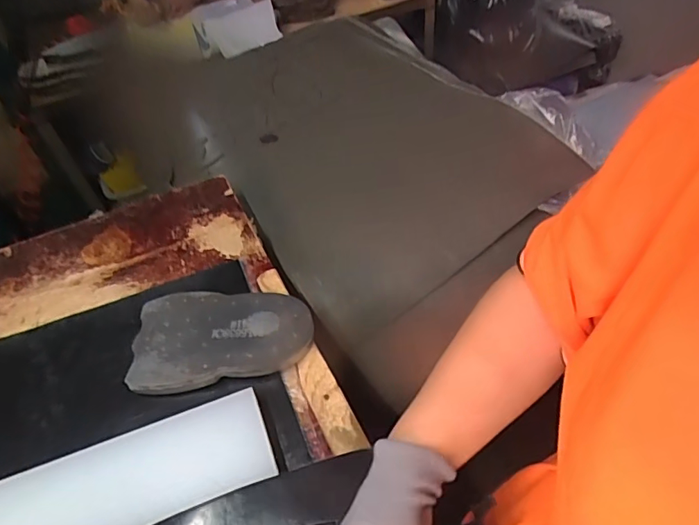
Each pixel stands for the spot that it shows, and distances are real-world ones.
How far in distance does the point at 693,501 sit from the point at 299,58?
1030 mm

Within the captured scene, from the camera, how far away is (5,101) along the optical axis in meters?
1.406

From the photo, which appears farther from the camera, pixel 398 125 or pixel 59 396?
pixel 398 125

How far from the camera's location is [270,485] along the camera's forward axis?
425 mm

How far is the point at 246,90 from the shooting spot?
1010 millimetres

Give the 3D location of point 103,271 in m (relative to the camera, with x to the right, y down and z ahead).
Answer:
(-0.317, 0.011, 0.646)

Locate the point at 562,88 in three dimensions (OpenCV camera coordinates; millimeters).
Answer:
(865, -705, 2056)

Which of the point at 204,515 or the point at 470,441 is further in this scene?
the point at 204,515

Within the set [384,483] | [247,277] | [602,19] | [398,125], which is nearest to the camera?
[384,483]

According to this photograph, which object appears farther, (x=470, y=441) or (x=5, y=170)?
(x=5, y=170)

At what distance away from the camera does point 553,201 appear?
2.575 ft

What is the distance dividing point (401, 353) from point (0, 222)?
140.2cm

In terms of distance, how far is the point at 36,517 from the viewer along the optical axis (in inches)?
16.43

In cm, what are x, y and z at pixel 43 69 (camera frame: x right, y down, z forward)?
(-79.0, -49.8, 129.5)

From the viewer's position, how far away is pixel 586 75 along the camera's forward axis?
2132mm

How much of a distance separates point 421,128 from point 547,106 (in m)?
0.230

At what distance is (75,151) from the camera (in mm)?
1541

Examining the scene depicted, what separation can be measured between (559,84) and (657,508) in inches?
83.91

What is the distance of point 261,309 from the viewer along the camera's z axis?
55.4cm

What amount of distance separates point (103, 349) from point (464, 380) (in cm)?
40.4

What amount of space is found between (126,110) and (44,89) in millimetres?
219

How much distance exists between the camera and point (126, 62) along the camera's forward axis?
1.371 metres

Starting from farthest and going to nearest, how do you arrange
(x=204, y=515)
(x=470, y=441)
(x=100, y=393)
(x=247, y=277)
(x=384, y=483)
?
(x=247, y=277) → (x=100, y=393) → (x=204, y=515) → (x=470, y=441) → (x=384, y=483)
